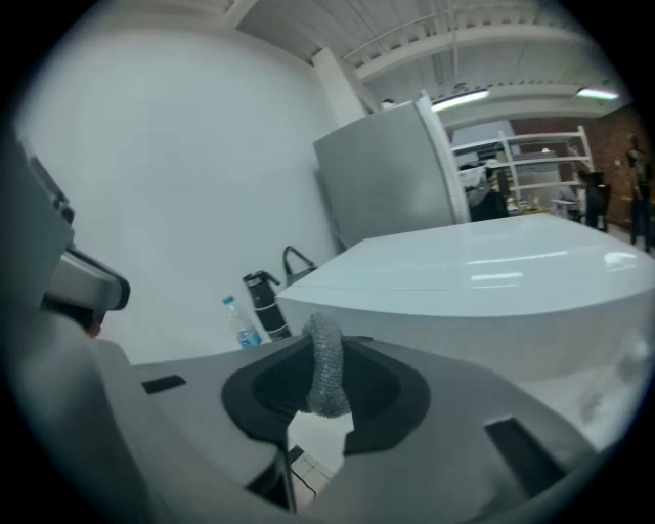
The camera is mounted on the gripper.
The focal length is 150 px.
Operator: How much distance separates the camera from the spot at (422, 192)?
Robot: 20.1 in
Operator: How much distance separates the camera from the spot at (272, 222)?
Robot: 22.9 in
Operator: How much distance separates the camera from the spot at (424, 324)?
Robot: 3.6 in
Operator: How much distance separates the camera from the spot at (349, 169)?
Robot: 24.0 in
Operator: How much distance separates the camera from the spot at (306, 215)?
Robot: 28.4 in
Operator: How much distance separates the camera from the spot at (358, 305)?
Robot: 5.0 in
